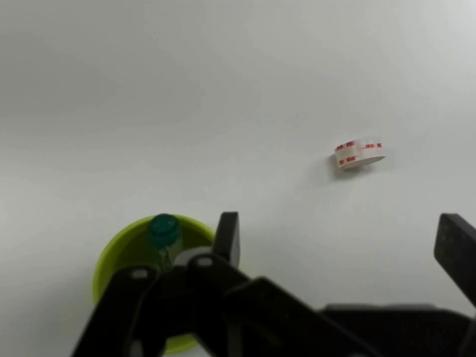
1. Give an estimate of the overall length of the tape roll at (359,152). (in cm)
My estimate is 4.1 cm.
